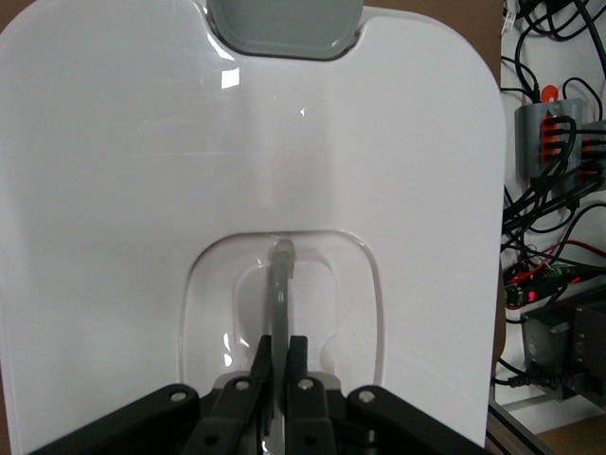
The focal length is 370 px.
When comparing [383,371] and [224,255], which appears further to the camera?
[383,371]

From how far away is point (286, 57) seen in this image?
15.0cm

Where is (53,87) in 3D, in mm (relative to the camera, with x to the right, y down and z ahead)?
(-95, -54, 137)

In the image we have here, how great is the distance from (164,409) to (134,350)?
0.224ft

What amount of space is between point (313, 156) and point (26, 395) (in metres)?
0.160

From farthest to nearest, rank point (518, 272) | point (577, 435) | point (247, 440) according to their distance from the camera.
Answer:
point (577, 435)
point (518, 272)
point (247, 440)

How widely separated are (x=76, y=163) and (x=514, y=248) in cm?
52.6

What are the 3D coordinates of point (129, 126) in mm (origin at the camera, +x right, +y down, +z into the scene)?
(-70, -42, 145)

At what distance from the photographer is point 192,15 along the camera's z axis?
0.465ft

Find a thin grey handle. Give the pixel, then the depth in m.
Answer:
(282, 284), 0.152 m

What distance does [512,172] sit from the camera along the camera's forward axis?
1.634 feet

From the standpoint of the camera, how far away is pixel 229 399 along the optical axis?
0.109 metres

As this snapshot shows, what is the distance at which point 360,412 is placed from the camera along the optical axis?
105mm

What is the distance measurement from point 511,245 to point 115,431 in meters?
0.532

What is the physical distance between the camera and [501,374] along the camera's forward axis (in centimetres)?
54.3

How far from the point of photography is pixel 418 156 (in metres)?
0.172

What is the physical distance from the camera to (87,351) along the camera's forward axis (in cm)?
15.7

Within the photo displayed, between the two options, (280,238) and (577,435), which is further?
(577,435)
